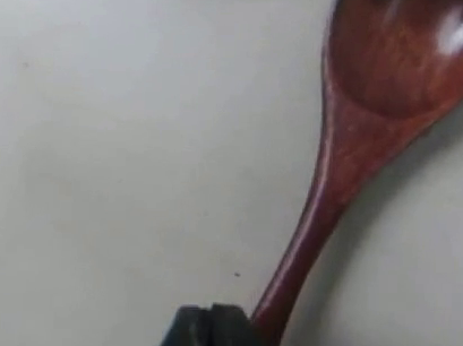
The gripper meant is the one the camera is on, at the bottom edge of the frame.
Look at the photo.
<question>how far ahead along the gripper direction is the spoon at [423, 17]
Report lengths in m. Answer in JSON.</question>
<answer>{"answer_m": 0.030}</answer>
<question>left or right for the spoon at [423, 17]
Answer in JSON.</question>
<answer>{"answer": "right"}</answer>
